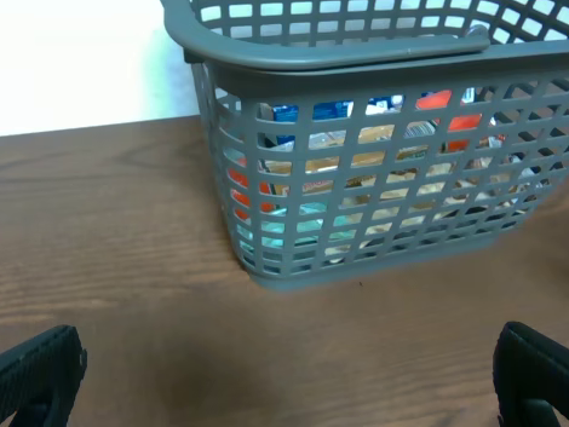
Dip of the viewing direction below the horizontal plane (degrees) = 44
